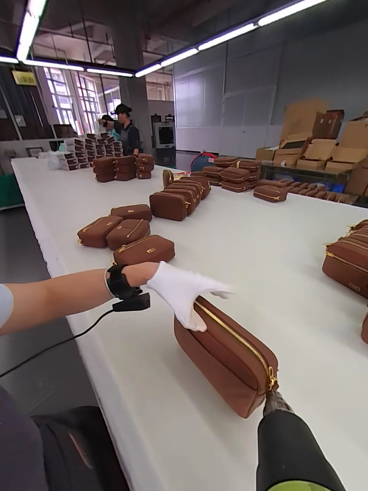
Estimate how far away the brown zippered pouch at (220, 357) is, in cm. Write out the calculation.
Edges: (197, 298), (277, 389)
Real size ~ 20.5 cm
Size in the image = sqrt((277 - 197)**2 + (389 - 298)**2) = 121 px
Focal length ~ 200 px
Depth = focal length * real size / size in the image = 200 * 20.5 / 121 = 33.9 cm
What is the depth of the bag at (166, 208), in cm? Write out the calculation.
Edges: (149, 202), (186, 210)
Real size ~ 19.6 cm
Size in the image = sqrt((186 - 149)**2 + (210 - 202)**2) = 38 px
Depth = focal length * real size / size in the image = 200 * 19.6 / 38 = 103.2 cm
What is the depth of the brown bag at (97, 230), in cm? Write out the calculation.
Edges: (81, 244), (122, 219)
Real size ~ 20.9 cm
Size in the image = sqrt((122 - 81)**2 + (244 - 219)**2) = 48 px
Depth = focal length * real size / size in the image = 200 * 20.9 / 48 = 87.1 cm
